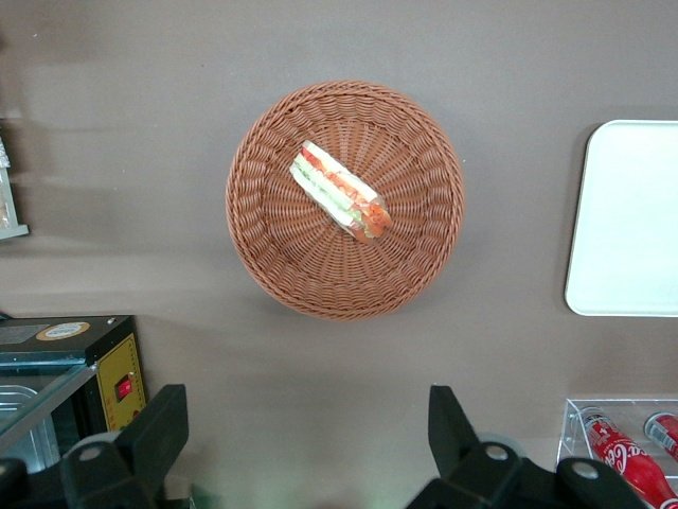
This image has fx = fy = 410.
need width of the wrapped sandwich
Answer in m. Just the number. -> 0.048
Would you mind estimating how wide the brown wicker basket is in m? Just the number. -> 0.292
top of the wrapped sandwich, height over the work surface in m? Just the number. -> 0.131
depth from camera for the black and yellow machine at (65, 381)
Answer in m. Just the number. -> 0.471
